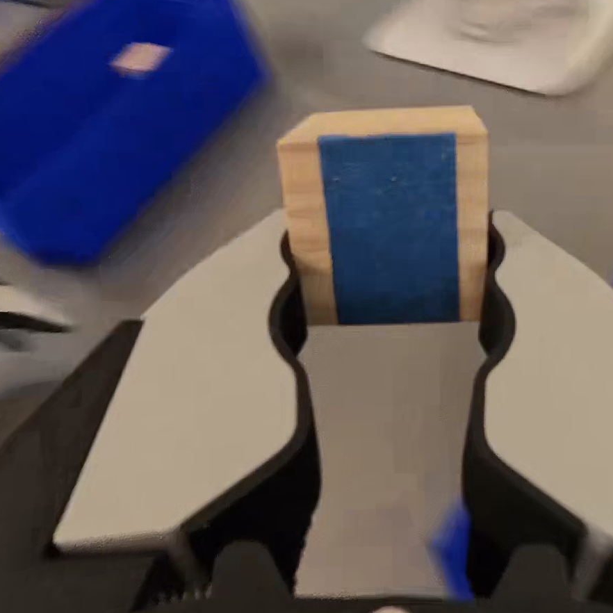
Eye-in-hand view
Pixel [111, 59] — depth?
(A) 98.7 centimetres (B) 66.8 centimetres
(B)
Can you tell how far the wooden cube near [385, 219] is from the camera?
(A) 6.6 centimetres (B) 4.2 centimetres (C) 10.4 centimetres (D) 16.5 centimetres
(C)
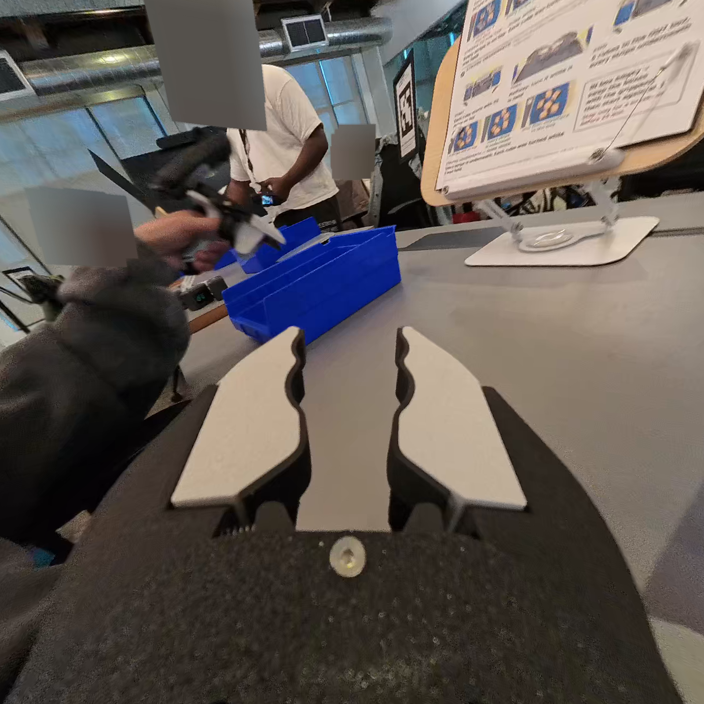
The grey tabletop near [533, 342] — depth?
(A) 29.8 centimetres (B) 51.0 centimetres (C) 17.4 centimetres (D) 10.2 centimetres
(A)
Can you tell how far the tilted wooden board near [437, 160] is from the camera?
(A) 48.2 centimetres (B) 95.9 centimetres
(A)
